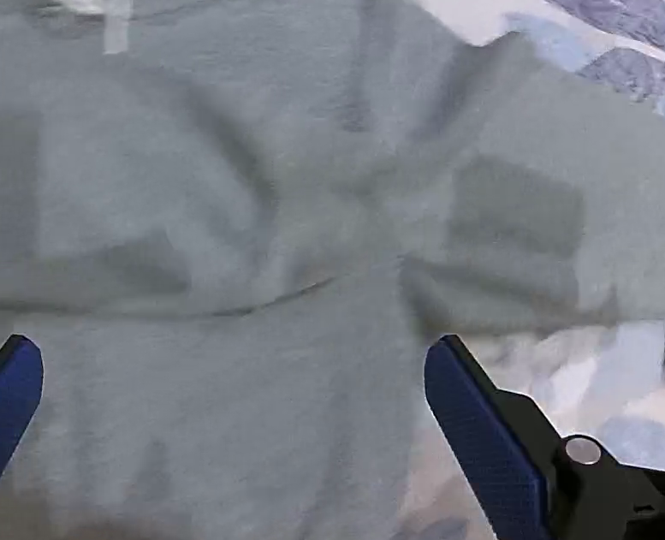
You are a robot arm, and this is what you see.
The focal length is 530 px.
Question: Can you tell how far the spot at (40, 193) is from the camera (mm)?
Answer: 237 mm

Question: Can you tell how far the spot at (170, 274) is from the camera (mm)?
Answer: 255 mm

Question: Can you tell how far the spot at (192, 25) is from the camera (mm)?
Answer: 257 mm

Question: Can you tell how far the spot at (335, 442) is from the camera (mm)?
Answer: 280 mm

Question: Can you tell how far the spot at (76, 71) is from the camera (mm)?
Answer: 241 mm

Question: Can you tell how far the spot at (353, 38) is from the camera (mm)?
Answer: 280 mm

